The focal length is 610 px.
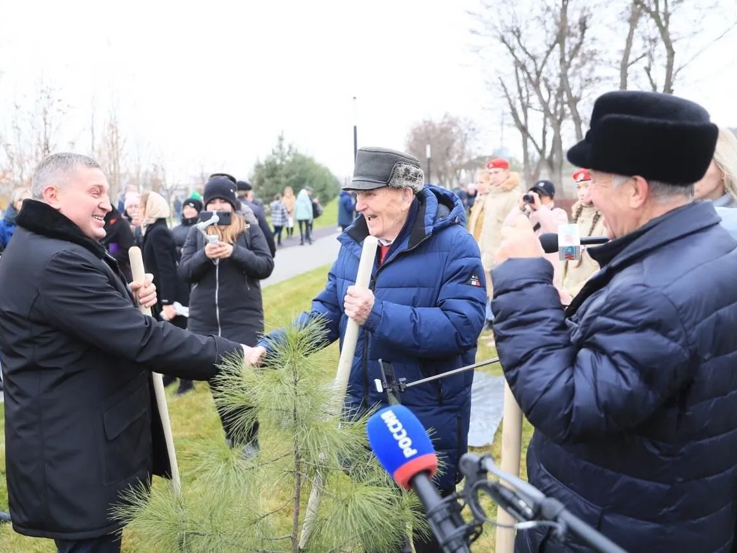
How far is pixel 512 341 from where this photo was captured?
4.78ft

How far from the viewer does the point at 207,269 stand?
4661mm

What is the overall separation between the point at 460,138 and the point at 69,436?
158 ft

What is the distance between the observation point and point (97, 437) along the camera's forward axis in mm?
2267

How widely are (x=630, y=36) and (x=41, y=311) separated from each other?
18.7m

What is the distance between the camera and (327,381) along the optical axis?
189cm

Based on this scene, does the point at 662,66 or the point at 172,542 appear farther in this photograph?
the point at 662,66

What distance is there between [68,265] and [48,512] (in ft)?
3.03

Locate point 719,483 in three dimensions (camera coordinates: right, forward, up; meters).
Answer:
(0.85, 1.48, -0.50)

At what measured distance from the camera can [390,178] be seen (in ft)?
8.20

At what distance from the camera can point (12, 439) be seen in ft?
7.50

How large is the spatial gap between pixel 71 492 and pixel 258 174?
28.6 metres

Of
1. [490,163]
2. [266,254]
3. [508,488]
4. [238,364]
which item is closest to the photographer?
[508,488]

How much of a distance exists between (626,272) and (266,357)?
3.70 feet

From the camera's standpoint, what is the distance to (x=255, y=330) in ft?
15.5

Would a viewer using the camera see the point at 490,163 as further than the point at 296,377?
Yes

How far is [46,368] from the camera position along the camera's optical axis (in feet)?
7.37

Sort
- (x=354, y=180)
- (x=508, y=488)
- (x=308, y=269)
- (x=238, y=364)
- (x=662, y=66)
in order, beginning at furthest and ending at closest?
(x=662, y=66), (x=308, y=269), (x=354, y=180), (x=238, y=364), (x=508, y=488)

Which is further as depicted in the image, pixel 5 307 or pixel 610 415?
pixel 5 307

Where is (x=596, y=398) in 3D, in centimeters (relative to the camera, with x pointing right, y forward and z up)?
(50, 133, -26)

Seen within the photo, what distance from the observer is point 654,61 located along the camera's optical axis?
1703cm

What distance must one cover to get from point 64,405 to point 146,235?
4.06 meters

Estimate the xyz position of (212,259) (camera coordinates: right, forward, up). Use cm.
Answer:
(-118, 459, 13)
